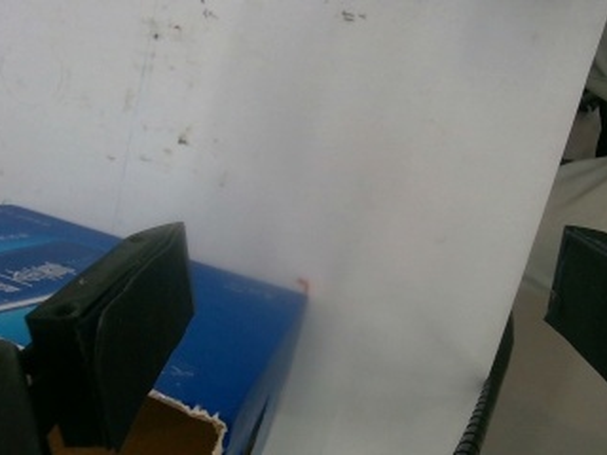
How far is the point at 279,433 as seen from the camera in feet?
1.035

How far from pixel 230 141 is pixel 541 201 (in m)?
0.220

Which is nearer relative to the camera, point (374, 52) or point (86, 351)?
point (86, 351)

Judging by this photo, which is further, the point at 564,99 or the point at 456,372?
the point at 456,372

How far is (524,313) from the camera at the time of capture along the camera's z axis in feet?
2.904

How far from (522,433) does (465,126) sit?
0.942 meters

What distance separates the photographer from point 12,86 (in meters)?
0.324

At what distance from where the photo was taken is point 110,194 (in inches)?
12.55

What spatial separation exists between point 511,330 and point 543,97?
16.2 cm

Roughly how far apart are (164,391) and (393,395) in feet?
0.642

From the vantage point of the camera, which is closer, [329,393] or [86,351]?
[86,351]

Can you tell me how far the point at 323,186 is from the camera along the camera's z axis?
29.1cm

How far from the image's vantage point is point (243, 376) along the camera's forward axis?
180 millimetres

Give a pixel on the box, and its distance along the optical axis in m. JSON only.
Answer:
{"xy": [14, 256], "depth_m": 0.225}

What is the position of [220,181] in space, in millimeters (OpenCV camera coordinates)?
(-59, -34, 303)

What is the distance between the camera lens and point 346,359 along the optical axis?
30.1 cm

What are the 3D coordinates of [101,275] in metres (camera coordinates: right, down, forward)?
(-0.036, 0.009, 0.076)

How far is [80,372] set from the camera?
6.4cm
